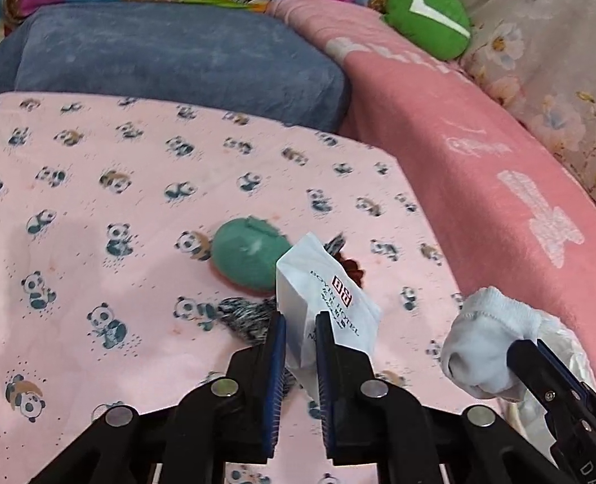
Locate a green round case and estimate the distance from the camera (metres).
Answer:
(245, 251), 0.287 metres

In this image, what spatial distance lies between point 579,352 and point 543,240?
0.208m

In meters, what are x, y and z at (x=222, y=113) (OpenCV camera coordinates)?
(-0.106, -0.180, 0.458)

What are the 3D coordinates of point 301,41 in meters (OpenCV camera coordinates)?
(0.009, -0.519, 0.795)

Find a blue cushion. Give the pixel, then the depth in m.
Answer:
[185, 56], 0.548 m

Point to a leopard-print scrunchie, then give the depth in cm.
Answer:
(245, 316), 26.2 cm

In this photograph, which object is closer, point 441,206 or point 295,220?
point 295,220

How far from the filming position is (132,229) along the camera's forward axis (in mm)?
294

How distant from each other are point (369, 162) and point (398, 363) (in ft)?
1.027

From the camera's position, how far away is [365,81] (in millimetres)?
705

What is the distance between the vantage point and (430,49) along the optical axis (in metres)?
1.063

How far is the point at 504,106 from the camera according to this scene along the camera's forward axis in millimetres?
1052

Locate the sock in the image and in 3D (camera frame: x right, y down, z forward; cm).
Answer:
(490, 344), at (10.4, 5.6, 16.1)

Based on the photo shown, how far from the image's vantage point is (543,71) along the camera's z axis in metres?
0.840

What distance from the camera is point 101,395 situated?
0.203m

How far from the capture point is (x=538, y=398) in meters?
0.130

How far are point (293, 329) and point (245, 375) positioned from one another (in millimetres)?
45

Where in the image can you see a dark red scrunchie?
(351, 268)

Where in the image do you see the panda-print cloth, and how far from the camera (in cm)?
(72,259), 25.4 cm

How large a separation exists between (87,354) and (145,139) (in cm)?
26.0

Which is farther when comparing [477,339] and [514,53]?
[514,53]

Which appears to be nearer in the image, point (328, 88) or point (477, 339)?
point (477, 339)

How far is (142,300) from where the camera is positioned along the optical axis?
25.9 cm
